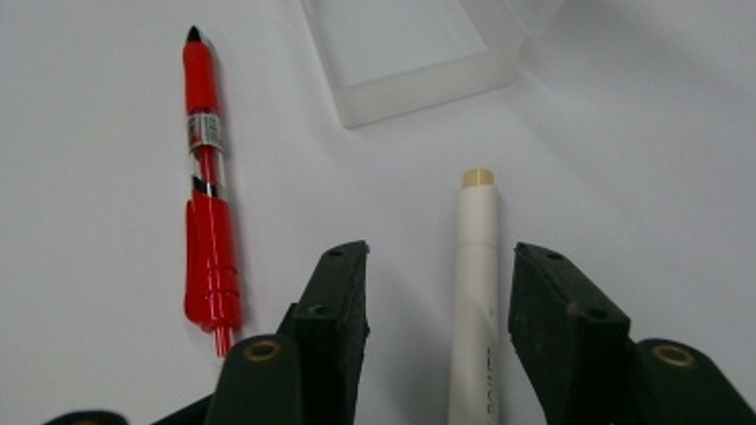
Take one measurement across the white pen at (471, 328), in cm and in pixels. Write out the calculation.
Actual size ≈ 1.3 cm
Opposite edges: (454, 328), (498, 328)
Size in the image = 498 − 454 = 44 px
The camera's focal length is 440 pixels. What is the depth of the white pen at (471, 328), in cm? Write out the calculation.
Distance from the camera = focal length × actual size / size in the image = 440 × 1.3 / 44 = 13.0 cm
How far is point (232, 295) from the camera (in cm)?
13.4
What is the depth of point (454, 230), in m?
0.146
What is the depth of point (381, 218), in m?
0.150
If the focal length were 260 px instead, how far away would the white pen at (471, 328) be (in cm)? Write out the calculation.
Distance from the camera = focal length × actual size / size in the image = 260 × 1.3 / 44 = 7.7 cm
